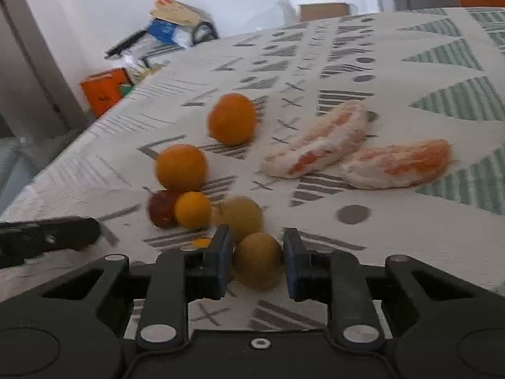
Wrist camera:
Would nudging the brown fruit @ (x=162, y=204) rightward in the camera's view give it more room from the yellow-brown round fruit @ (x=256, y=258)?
no
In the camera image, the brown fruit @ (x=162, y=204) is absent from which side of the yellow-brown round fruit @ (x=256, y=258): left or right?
right
